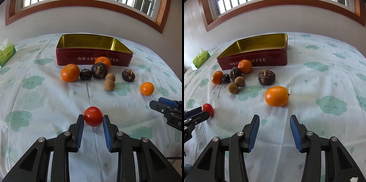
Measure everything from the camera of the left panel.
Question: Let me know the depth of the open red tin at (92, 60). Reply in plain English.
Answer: It's 23.0 cm away.

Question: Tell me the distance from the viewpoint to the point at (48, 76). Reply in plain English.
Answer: Roughly 19.1 cm from the viewpoint.

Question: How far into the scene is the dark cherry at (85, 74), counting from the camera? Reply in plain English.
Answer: That's 18.5 cm.

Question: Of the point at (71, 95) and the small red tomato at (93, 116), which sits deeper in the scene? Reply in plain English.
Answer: The point at (71, 95) lies farther out.

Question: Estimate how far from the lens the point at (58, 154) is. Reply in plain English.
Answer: 4.7 cm, roughly.

